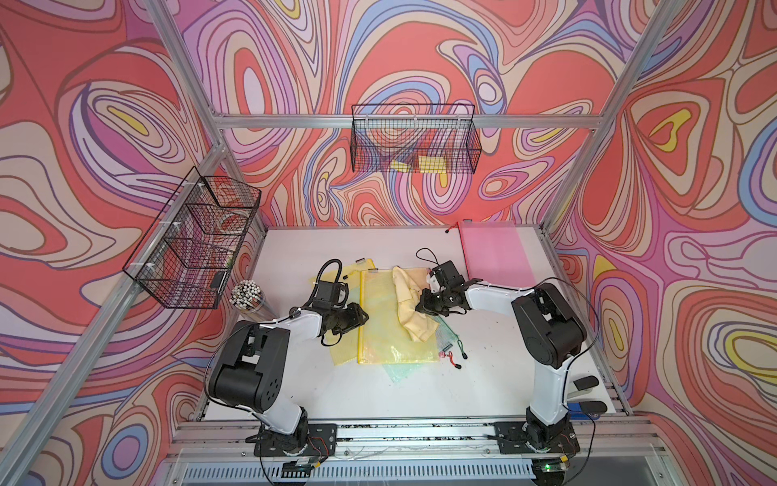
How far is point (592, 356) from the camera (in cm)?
91.2
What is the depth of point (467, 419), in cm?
79.6
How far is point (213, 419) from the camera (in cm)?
79.9
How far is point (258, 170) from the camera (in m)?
1.06
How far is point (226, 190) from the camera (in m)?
0.98
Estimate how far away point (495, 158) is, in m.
1.04
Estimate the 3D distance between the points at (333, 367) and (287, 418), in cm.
26.8
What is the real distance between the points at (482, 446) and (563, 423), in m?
0.21
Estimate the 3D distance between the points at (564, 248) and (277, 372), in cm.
112.1
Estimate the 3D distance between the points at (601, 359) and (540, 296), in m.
0.57
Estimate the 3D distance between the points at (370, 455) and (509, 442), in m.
0.35
